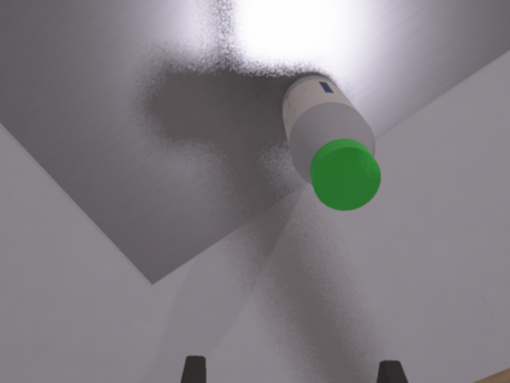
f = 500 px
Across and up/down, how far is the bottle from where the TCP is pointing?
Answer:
2.4 cm to the right, then 2.2 cm up.
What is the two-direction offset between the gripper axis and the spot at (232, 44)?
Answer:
2.7 cm to the left, then 4.8 cm up.
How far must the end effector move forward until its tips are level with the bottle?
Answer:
11.7 cm.
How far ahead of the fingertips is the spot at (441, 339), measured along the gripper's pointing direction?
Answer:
24.7 cm.
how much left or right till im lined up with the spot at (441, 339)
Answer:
14.9 cm to the right.
